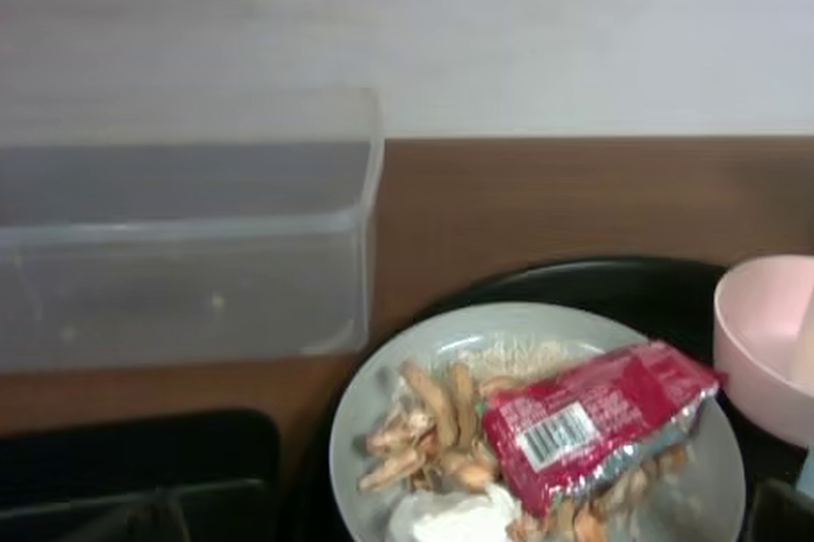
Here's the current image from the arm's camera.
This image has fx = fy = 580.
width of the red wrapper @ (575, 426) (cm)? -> 5.1 cm
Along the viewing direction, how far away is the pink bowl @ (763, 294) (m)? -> 0.331 m
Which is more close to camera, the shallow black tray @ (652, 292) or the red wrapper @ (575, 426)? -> the red wrapper
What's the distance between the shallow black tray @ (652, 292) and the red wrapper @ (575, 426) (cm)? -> 16.5 cm
